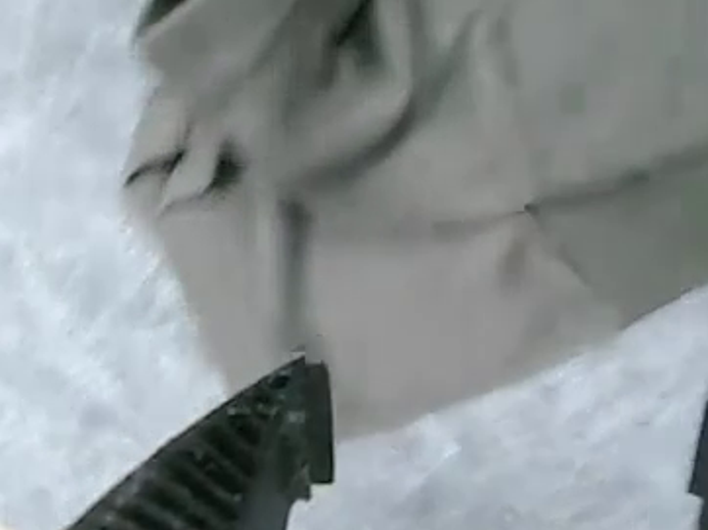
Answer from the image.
**How far does the point at [196, 237] lie from the point of view of this shot (inches)? No need to be exact. Use a full sentence.**
The point at [196, 237] lies at roughly 9 inches from the camera.

**Estimate how far the point at [401, 133] lies from the point at [497, 333] in the physical scene. Answer in inches. No need to be exact. Use a full sentence.**
The distance of the point at [497, 333] from the point at [401, 133] is about 2 inches.

**Give me the range from the camera to the point at [497, 333]. Answer in inches. No need to be exact. Use a full sentence.**
The range from the camera to the point at [497, 333] is 9 inches.

**Calculate the distance from the point at [523, 81] to the point at [106, 44]. Answer in inches. No need to be exact. Use a full sentence.**
Taking depth into account, the point at [523, 81] and the point at [106, 44] are 4 inches apart.

**Judging from the image, how far is the point at [579, 198] from the point at [98, 67] (inches)? No need to be exact. Use a full sentence.**
The point at [579, 198] and the point at [98, 67] are 5 inches apart.

**What's the camera depth reading for the point at [579, 198] (inches)? No need to be exact. Use a full sentence.**
The point at [579, 198] has a depth from the camera of 9 inches.

**what is distance of the point at [106, 44] to the camera
Answer in inches. No need to be exact. Use a full sentence.**
Looking through the camera, the point at [106, 44] is about 8 inches away.

**please estimate depth for the point at [98, 67]
Answer in inches. No need to be exact. Use a full sentence.**
Relative to the camera, the point at [98, 67] sits at a depth of 8 inches.

